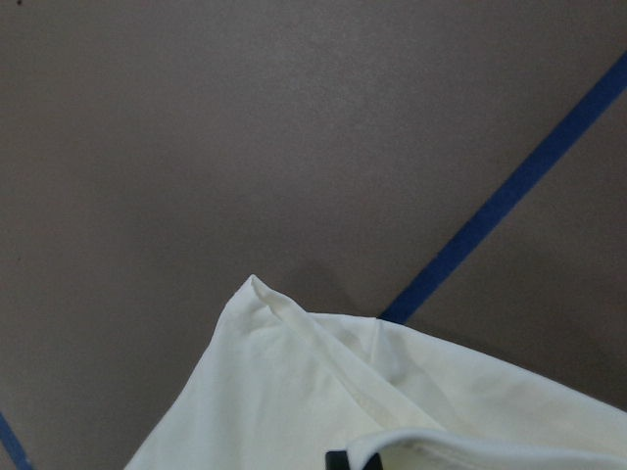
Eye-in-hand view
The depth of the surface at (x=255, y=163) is 23.6 centimetres.
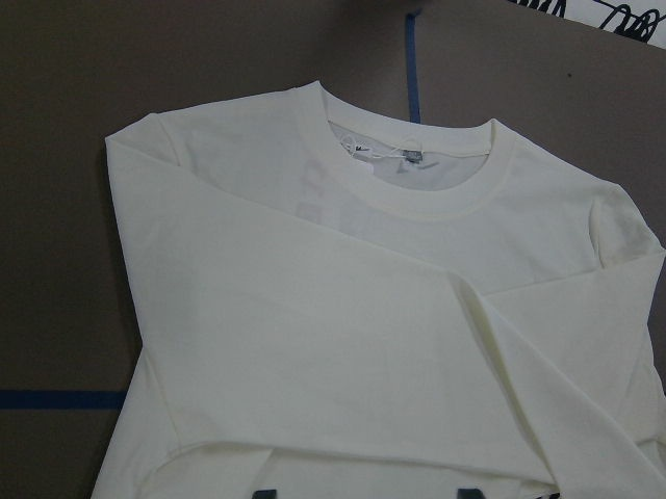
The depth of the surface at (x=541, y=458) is 35.0 centimetres.
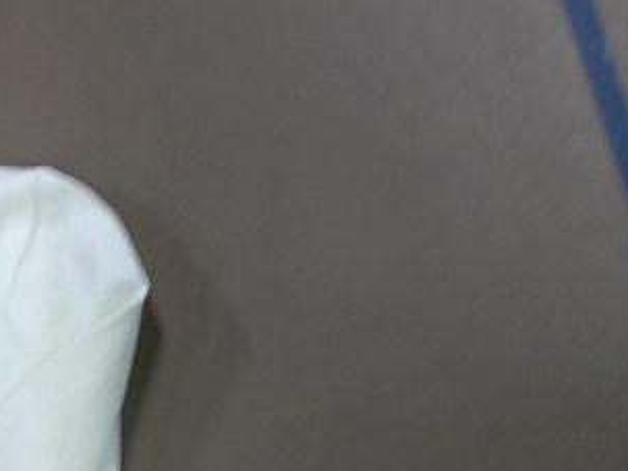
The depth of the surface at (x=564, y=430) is 28.9 centimetres.
